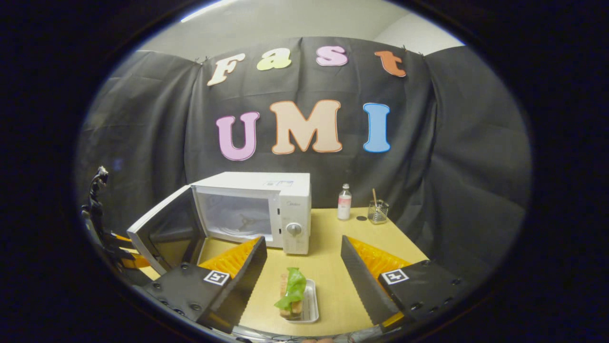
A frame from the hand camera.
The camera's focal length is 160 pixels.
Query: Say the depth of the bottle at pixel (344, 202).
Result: Approximately 0.615 m
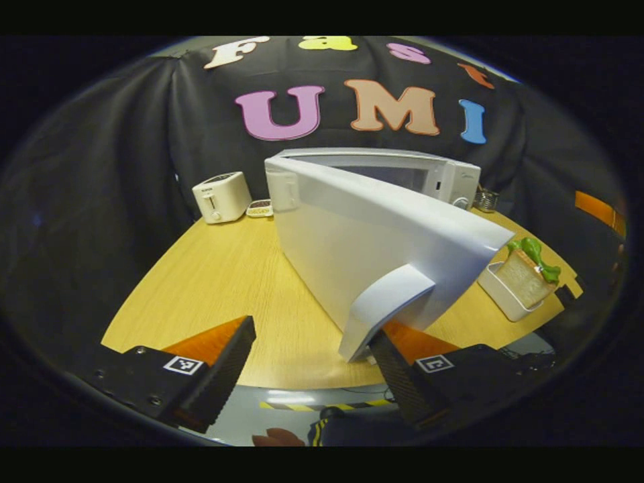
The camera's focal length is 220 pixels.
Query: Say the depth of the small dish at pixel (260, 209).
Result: Approximately 0.633 m
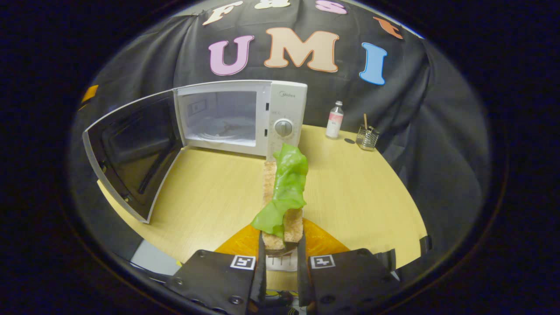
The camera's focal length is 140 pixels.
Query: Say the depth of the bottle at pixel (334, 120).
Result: Approximately 0.505 m
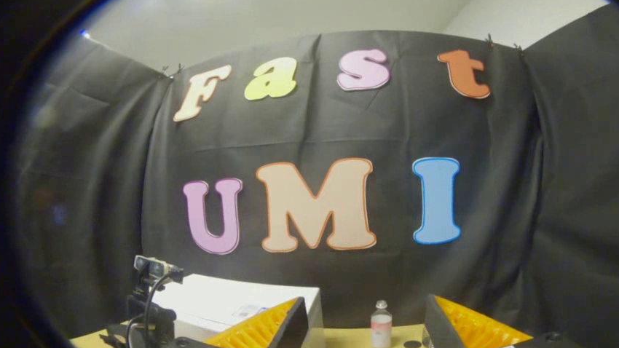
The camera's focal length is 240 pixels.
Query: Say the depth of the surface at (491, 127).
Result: Approximately 0.584 m
